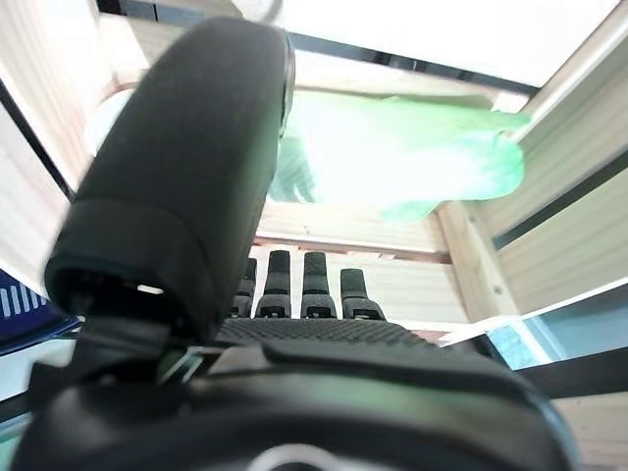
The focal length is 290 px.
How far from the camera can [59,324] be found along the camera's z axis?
1.857 ft

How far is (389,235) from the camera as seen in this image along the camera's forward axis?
294 millimetres

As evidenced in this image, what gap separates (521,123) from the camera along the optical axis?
0.710ft

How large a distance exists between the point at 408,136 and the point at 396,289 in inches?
5.55

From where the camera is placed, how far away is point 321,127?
0.206m

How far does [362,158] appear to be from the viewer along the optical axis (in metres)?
0.213

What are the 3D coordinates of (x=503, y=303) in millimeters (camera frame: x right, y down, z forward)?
(181, 57, 248)

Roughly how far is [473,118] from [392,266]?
140 millimetres

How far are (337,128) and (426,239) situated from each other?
15.9 cm

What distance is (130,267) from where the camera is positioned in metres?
0.047

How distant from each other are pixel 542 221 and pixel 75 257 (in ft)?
0.934

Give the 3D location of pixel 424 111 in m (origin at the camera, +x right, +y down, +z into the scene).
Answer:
(0.097, -0.090, 0.212)

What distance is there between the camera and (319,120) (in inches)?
8.08

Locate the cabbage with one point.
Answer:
[412,158]

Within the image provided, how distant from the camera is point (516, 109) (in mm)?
221
